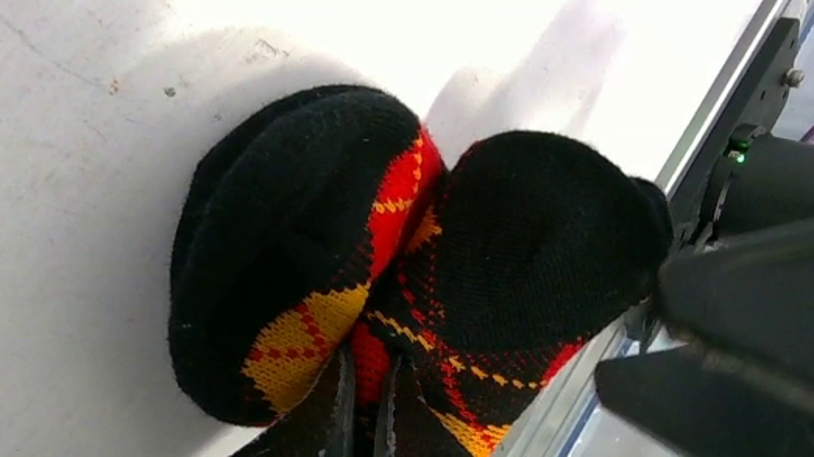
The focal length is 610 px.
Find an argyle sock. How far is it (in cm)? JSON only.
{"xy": [303, 201], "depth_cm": 11.0}
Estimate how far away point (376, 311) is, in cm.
14.0
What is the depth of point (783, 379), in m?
0.100
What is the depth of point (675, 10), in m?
0.240
